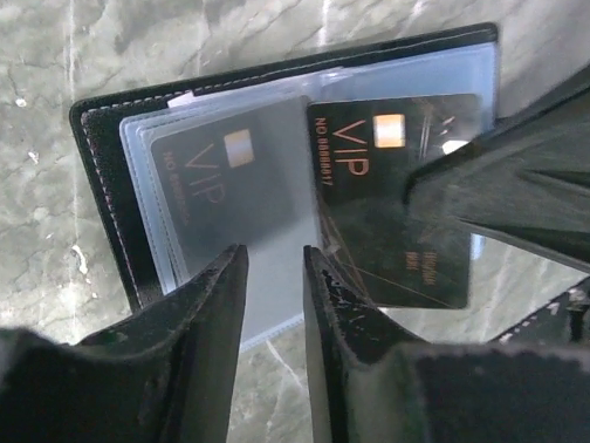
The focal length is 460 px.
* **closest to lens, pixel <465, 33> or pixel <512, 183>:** Pixel <512, 183>
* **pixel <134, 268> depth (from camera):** 6 inches
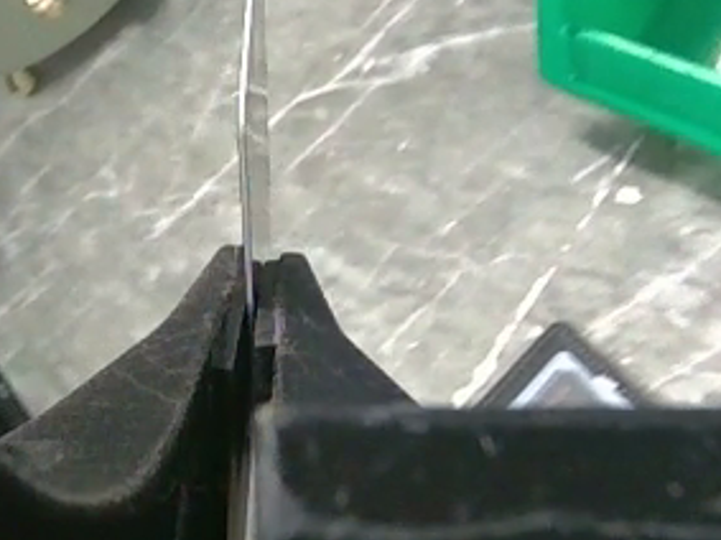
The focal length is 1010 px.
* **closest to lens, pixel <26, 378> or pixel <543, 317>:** Pixel <543, 317>
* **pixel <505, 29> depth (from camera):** 17 inches
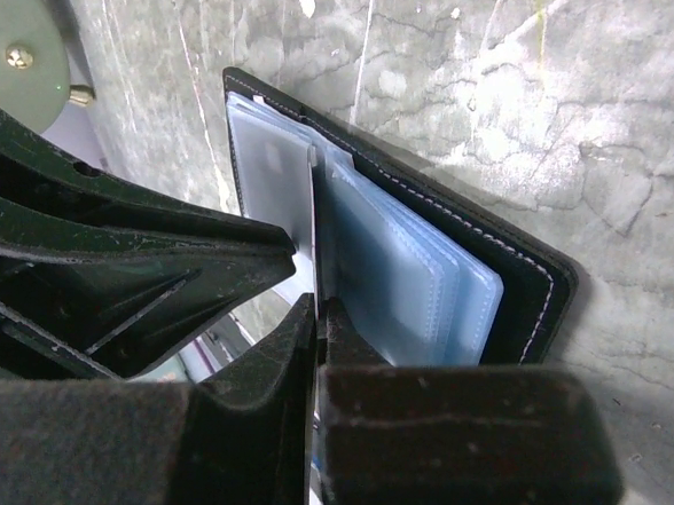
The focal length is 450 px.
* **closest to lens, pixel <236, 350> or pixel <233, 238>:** Pixel <233, 238>
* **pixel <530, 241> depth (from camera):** 4 inches
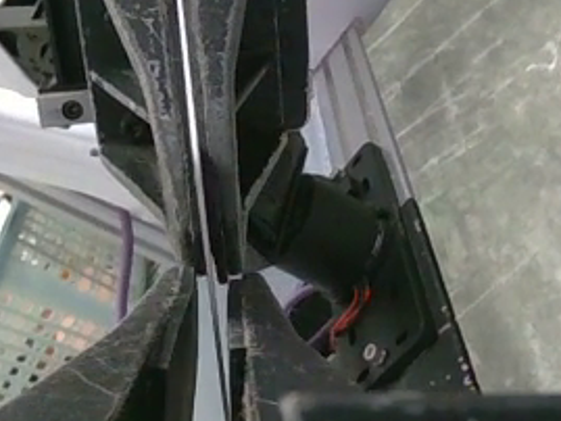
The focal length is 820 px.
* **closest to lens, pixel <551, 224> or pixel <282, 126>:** Pixel <282, 126>
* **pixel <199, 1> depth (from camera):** 7 inches
